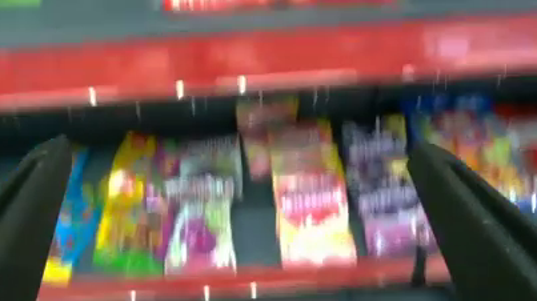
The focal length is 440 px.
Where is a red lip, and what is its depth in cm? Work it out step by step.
Pixel: (184, 65)
Edges: (193, 37), (197, 94)
Size in pixels = sqrt((197 - 193)^2 + (94 - 37)^2) = 57 px
Actual size: about 4.2 cm
Distance from the camera = focal length * actual size / size in pixels = 440 * 4.2 / 57 = 32.4 cm
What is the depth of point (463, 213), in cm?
10.5
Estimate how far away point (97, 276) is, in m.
0.656
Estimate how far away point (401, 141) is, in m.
0.757
